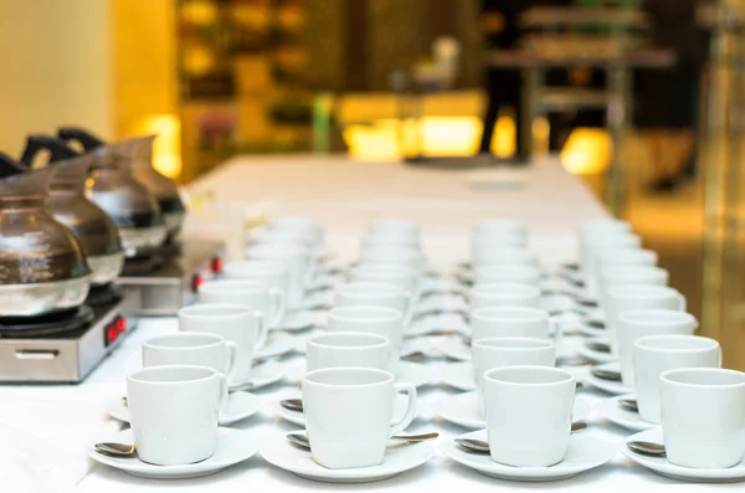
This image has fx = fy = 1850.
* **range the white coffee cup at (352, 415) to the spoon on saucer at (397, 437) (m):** 0.09
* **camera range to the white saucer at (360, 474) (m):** 1.55
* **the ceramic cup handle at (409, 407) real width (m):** 0.02
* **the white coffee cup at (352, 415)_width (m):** 0.09
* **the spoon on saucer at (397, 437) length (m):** 0.13
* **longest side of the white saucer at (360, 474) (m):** 0.14
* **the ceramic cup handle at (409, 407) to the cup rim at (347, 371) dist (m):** 0.07
